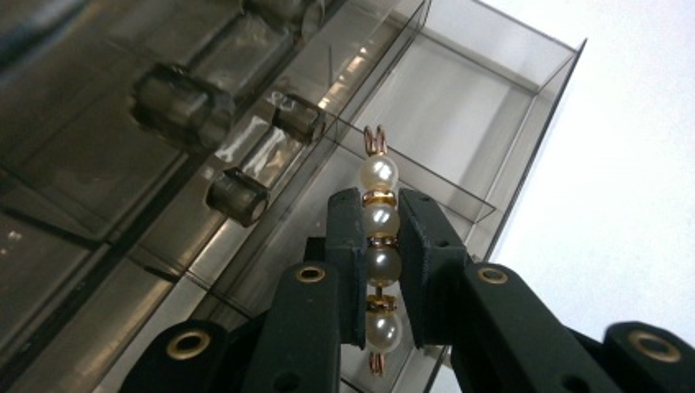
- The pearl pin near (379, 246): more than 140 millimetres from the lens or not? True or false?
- False
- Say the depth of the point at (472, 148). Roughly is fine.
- 152 millimetres
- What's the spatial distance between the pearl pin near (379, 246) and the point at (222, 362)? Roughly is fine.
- 50 millimetres
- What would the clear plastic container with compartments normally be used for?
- It is normally used for storing and sorting small items.
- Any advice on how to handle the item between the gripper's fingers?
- Grip it gently, without squeezing hard
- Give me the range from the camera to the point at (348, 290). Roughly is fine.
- 75 millimetres
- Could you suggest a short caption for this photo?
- Robot gripper holding a beaded piece
